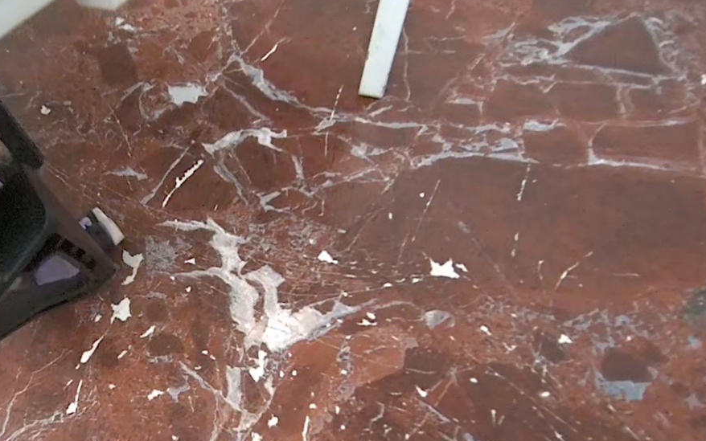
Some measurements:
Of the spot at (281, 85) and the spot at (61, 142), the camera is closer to the spot at (61, 142).
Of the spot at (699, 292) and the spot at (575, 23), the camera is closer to the spot at (699, 292).
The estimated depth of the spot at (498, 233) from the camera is 28 centimetres.
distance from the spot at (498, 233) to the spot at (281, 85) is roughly 13 centimetres
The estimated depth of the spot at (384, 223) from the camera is 27 centimetres.
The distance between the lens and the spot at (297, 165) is 28 centimetres.
